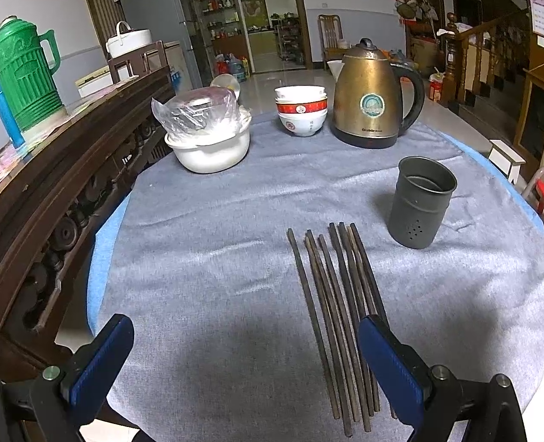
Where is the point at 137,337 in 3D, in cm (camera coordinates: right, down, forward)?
(-16.2, 14.2, 26.9)

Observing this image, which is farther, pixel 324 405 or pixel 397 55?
pixel 397 55

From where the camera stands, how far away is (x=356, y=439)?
6.80 inches

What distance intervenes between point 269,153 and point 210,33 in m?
4.181

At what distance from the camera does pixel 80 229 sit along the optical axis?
397mm

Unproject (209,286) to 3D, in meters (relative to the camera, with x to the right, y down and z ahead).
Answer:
(-0.079, 0.082, 0.321)

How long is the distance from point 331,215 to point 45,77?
0.665m

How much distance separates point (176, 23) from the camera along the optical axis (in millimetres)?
2050

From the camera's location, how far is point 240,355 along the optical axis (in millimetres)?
251

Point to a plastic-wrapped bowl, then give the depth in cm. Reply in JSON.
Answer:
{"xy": [209, 135], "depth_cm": 45.2}

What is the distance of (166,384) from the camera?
226 mm

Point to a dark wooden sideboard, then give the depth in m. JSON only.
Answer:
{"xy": [30, 186], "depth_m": 0.265}

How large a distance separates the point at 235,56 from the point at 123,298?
459.1cm

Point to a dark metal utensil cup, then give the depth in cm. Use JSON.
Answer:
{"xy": [419, 201], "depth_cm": 28.0}

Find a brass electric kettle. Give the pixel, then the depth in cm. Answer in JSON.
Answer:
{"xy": [369, 96], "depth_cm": 46.7}

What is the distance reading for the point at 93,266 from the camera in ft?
1.182

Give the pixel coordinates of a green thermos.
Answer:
[26, 74]

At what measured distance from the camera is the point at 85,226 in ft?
1.342

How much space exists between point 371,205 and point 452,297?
193 mm

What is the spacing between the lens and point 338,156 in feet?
1.704

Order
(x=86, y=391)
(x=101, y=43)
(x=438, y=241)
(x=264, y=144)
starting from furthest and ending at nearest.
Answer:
(x=101, y=43) > (x=264, y=144) > (x=438, y=241) > (x=86, y=391)

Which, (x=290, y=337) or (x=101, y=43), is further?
(x=101, y=43)
